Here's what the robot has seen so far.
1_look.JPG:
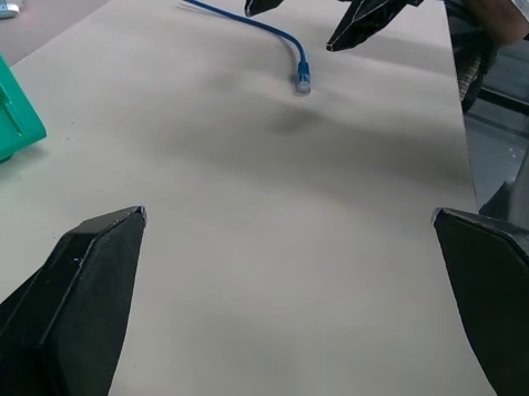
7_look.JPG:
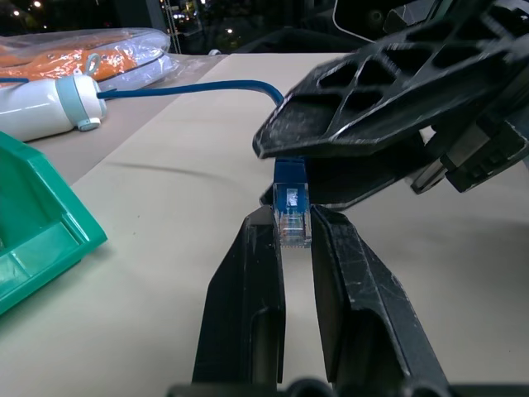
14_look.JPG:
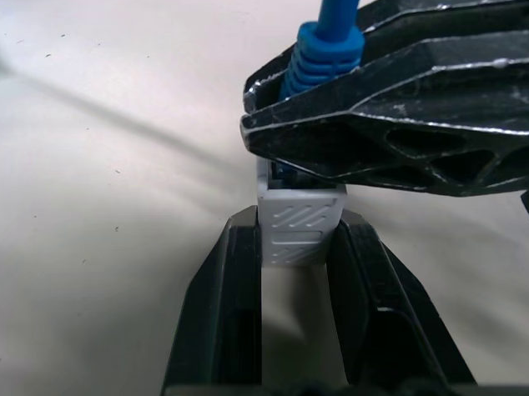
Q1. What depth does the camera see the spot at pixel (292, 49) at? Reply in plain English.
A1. 7.0 centimetres or so.

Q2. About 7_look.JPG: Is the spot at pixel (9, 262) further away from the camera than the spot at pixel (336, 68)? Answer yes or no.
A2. Yes

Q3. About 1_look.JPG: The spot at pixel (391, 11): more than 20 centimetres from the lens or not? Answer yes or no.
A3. Yes

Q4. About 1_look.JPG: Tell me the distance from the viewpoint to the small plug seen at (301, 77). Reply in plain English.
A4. Close to 38.0 centimetres.

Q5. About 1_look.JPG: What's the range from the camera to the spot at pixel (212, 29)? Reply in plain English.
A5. I'd estimate 44.7 centimetres.

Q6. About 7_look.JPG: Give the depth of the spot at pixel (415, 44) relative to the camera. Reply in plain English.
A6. Maybe 8.9 centimetres.

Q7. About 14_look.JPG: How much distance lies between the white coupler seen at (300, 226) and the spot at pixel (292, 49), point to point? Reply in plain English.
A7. That's roughly 4.1 centimetres.

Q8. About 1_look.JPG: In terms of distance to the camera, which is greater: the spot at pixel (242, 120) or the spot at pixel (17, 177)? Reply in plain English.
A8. The spot at pixel (242, 120), it's more distant.

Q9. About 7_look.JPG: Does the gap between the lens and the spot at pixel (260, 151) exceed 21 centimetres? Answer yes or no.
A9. No

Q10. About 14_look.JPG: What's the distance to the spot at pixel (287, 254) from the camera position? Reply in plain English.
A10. Looks like 9.0 centimetres.

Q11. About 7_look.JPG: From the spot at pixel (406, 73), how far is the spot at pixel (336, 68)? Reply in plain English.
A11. Roughly 1.9 centimetres.

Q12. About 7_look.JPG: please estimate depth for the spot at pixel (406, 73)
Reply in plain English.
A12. 8.6 centimetres from the camera.

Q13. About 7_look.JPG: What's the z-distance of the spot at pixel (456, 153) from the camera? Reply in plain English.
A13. About 11.0 centimetres from the camera.

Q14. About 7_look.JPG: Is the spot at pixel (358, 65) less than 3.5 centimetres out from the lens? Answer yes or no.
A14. No

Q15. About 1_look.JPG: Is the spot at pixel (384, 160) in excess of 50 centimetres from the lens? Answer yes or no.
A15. No

